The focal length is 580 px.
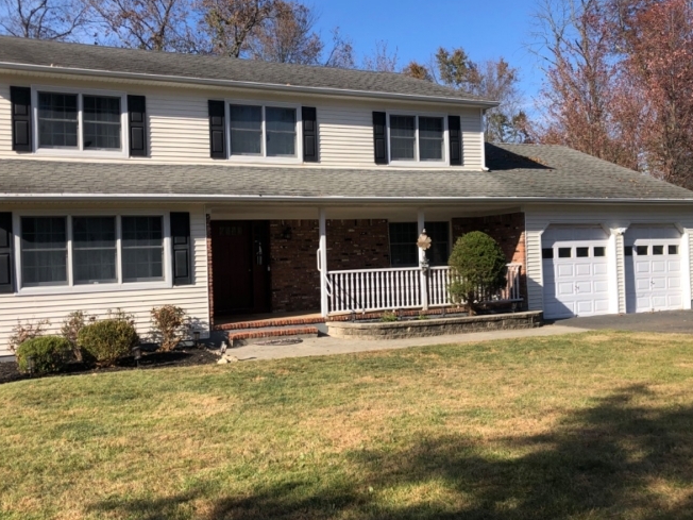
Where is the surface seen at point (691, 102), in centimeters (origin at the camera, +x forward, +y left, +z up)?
(2675, -1554, 711)

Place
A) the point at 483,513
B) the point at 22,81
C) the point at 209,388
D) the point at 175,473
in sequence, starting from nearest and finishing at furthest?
1. the point at 483,513
2. the point at 175,473
3. the point at 209,388
4. the point at 22,81

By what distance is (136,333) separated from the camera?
10.1 metres

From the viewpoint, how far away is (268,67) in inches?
602

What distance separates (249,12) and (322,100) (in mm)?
15916

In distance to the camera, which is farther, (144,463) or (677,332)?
(677,332)

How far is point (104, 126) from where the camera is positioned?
11942 millimetres

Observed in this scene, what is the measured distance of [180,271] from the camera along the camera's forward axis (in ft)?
37.5

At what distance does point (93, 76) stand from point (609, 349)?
10.9 m

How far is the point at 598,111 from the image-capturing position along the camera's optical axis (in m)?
29.2

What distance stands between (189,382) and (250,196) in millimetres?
4486

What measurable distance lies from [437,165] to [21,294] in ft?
32.4

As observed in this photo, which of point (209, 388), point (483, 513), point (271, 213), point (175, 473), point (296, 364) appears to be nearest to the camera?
point (483, 513)

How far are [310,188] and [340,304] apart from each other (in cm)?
271

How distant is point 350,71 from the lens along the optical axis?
1647cm

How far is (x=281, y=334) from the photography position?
1212 centimetres

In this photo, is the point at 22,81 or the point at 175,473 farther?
the point at 22,81

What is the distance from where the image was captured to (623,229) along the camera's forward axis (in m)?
15.4

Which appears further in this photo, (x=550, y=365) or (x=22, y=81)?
(x=22, y=81)

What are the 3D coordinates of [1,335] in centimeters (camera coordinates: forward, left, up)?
(1014, 607, -133)

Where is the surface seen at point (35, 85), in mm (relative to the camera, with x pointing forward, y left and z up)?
(11225, 6098, 3420)

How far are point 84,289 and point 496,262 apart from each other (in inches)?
335

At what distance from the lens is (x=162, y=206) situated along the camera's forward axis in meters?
11.3
